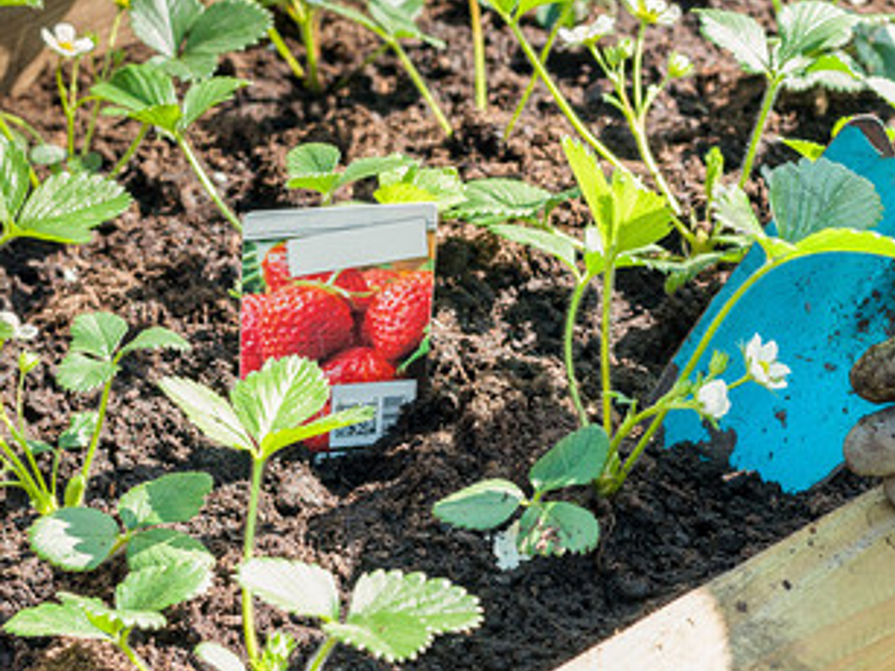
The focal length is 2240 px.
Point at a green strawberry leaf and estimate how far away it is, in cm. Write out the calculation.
Pixel: (403, 614)
Edge pixels: (325, 625), (479, 605)
Size in the image = √((479 - 325)² + (625 - 605)²) = 155 px
Actual size ≈ 4.4 cm
Depth = focal length × actual size / size in the image = 2240 × 4.4 / 155 = 63.6 cm
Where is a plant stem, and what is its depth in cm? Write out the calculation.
Pixel: (249, 555)
Edge pixels: (249, 660), (255, 459)
Size in the image = √((255 - 249)² + (660 - 459)²) = 201 px
Actual size ≈ 6.1 cm
Depth = focal length × actual size / size in the image = 2240 × 6.1 / 201 = 68.0 cm
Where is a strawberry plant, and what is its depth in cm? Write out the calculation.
Pixel: (704, 392)
Edge pixels: (482, 526), (808, 164)
Size in the image = √((808 - 482)² + (526 - 164)²) = 487 px
Actual size ≈ 15.2 cm
Depth = focal length × actual size / size in the image = 2240 × 15.2 / 487 = 69.9 cm
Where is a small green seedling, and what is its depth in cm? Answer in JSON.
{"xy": [263, 436], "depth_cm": 67.2}
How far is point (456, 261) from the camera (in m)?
0.853
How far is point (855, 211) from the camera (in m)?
0.695
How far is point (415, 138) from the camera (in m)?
0.924
